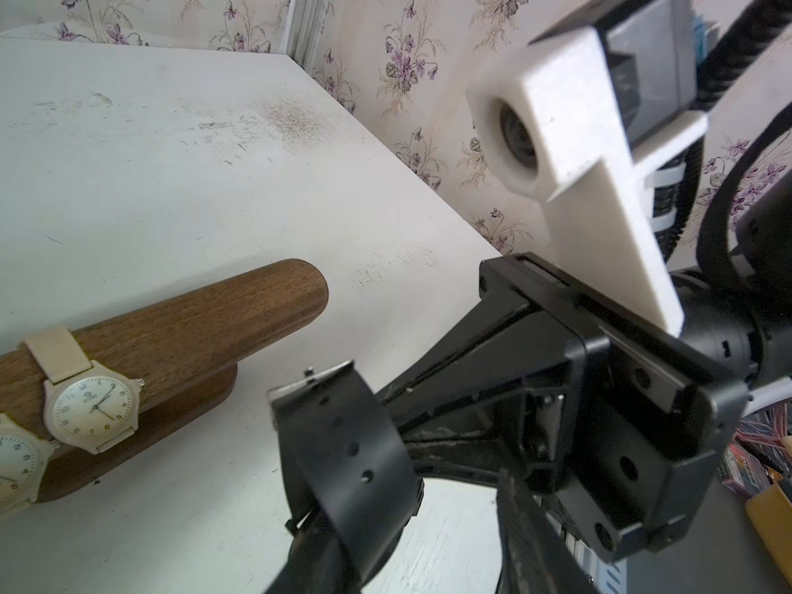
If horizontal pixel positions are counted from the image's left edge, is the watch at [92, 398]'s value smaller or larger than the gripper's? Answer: smaller
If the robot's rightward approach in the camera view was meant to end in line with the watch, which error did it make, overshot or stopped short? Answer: overshot
